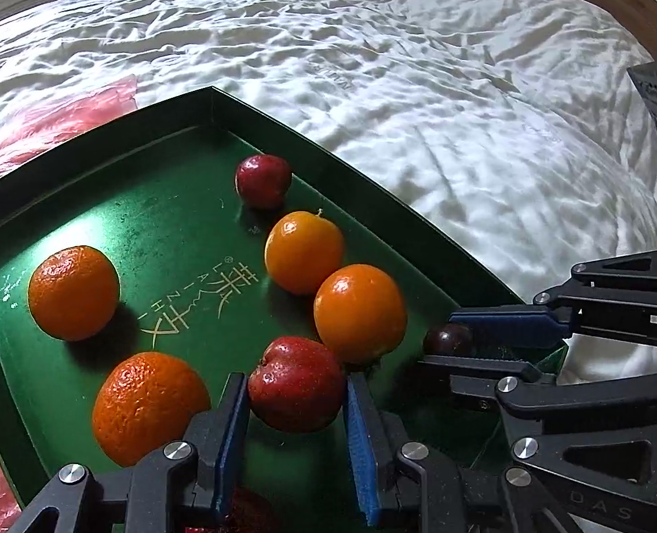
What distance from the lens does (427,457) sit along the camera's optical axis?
7.3 centimetres

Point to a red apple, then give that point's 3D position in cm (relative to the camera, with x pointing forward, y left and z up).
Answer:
(295, 385), at (10.1, 1.0, -3.5)

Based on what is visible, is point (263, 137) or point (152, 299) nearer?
point (152, 299)

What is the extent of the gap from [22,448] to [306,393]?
0.393 ft

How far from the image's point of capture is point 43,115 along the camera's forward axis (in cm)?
21.0

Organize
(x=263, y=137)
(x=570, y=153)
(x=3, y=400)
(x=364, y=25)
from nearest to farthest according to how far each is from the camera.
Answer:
(x=3, y=400) < (x=263, y=137) < (x=570, y=153) < (x=364, y=25)

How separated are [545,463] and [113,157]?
0.285 meters

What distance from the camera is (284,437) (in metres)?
0.129

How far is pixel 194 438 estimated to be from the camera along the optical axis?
7.9 centimetres

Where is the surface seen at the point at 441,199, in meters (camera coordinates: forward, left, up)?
(0.236, -0.079, 0.047)

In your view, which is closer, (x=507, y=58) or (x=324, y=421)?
(x=324, y=421)

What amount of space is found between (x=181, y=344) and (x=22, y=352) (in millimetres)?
86

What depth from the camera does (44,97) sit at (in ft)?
0.805

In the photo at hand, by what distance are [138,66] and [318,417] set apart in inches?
15.35

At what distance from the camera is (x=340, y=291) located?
14.0 cm

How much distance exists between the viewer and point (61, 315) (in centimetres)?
11.3

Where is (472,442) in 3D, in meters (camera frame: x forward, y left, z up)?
(0.141, -0.069, -0.080)

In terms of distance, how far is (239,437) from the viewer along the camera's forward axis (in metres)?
0.087
